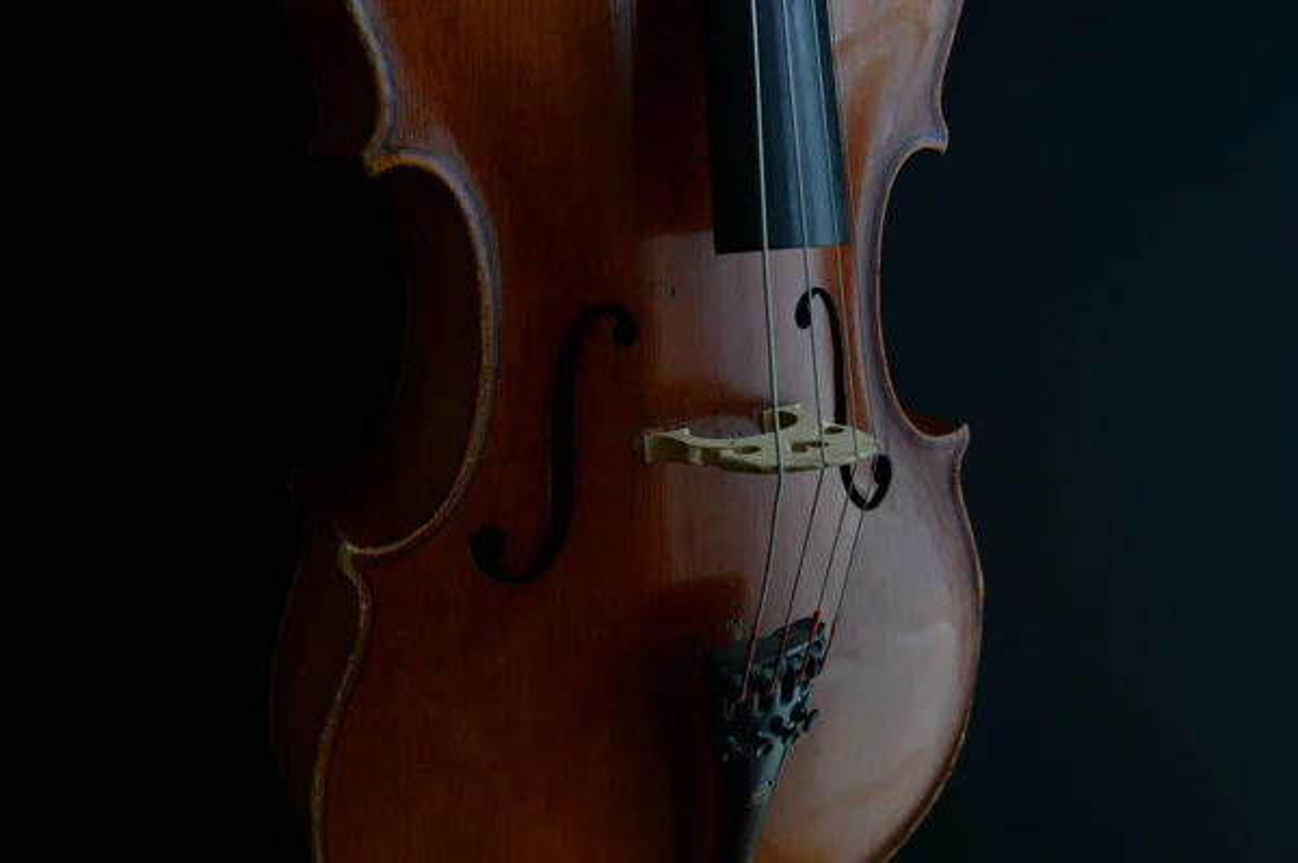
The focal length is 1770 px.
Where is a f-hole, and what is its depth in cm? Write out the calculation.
Location: (559, 453)
Endpoints: (507, 582), (608, 306)
Apparent span = √((608 - 507)² + (582 - 306)²) = 294 px
Real span ≈ 13.0 cm
Distance from the camera = focal length · real span / apparent span = 1770 · 13.0 / 294 = 78.3 cm
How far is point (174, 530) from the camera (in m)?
0.978
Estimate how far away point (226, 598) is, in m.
0.993
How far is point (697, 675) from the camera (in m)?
0.818
